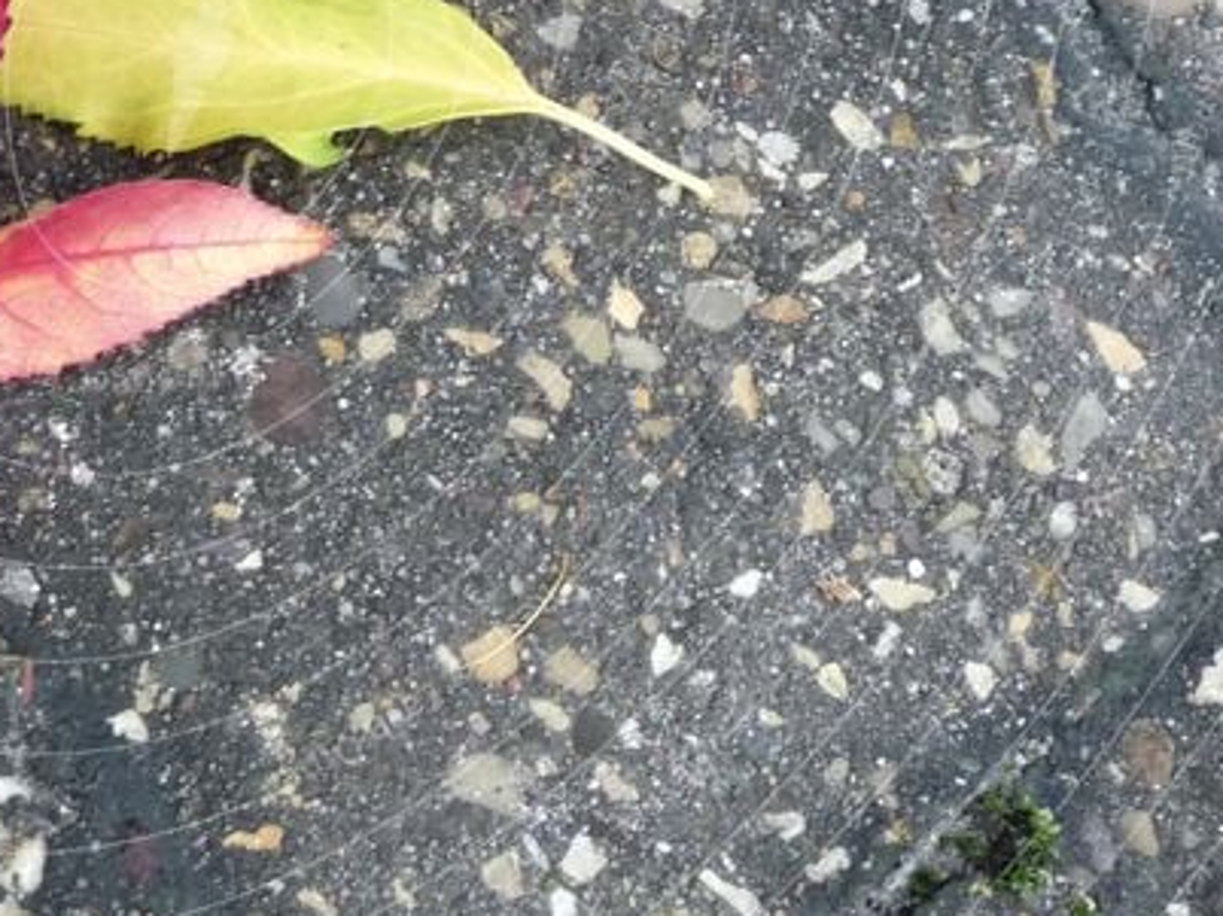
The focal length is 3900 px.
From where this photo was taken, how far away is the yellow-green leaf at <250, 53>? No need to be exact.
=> 428 millimetres
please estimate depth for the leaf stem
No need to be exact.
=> 445 millimetres
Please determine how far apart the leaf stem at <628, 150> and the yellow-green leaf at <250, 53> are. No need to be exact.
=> 48 millimetres
